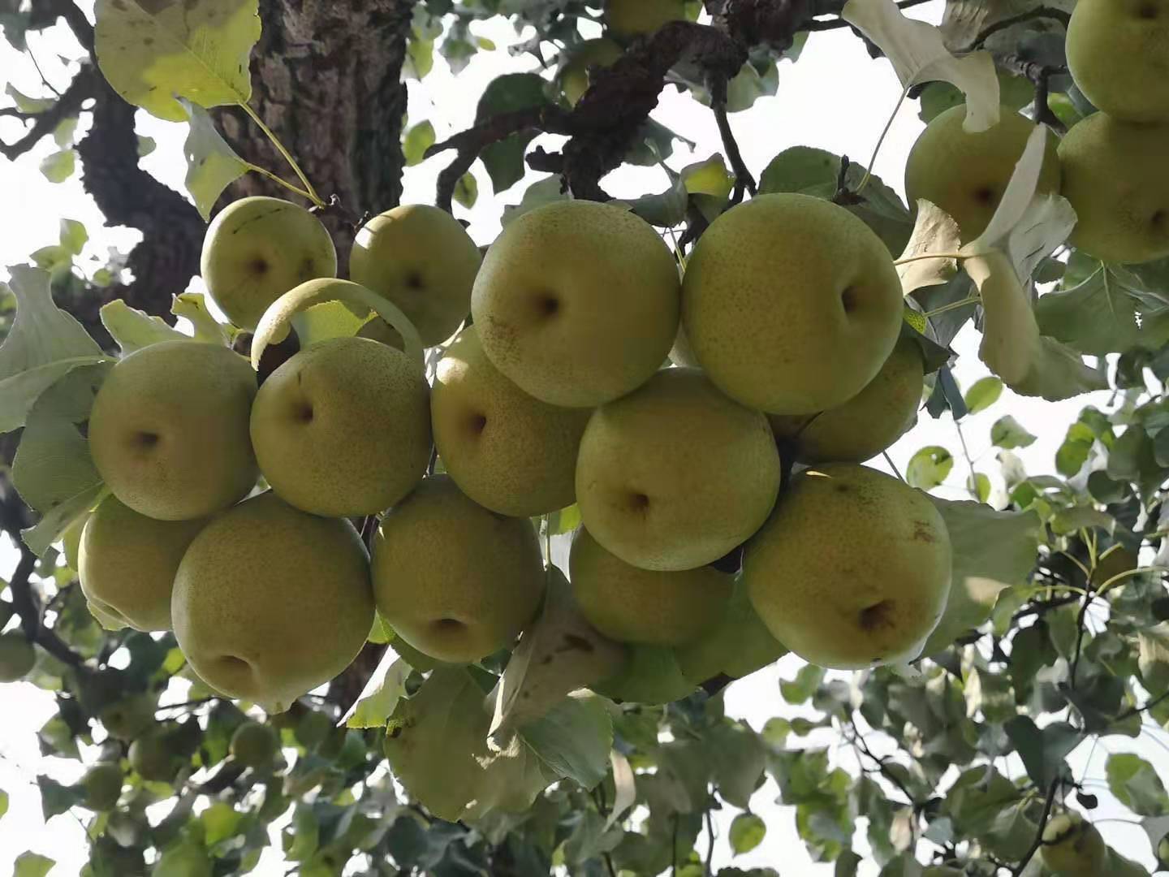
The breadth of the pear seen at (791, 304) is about 7.7 cm.
